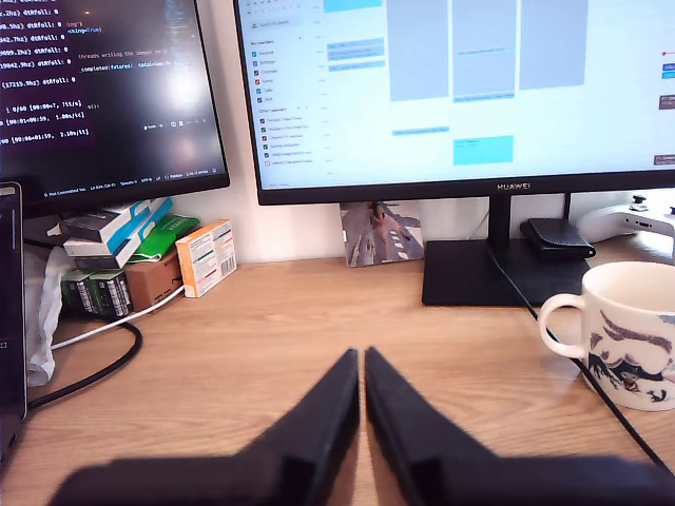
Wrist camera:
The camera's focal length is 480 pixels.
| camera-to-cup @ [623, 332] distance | 329 mm |
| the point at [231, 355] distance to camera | 467 mm |
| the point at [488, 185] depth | 504 mm |
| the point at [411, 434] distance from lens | 85 mm |
